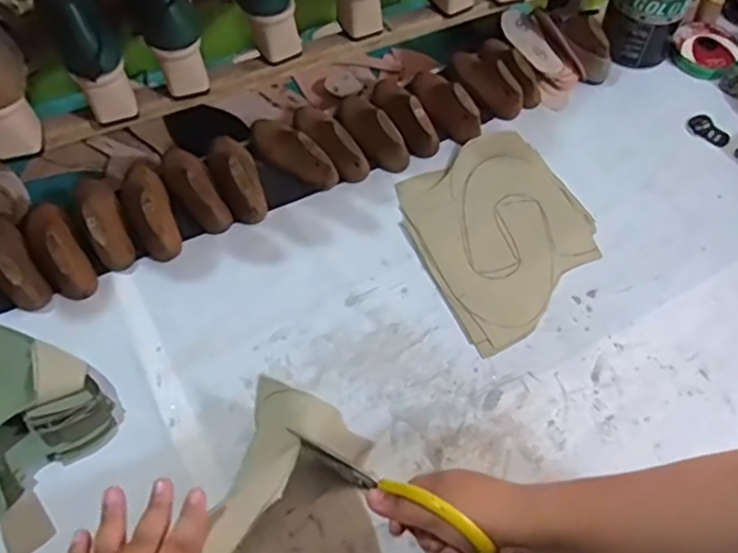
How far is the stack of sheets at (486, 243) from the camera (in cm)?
77.9
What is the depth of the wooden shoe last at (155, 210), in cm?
73.4
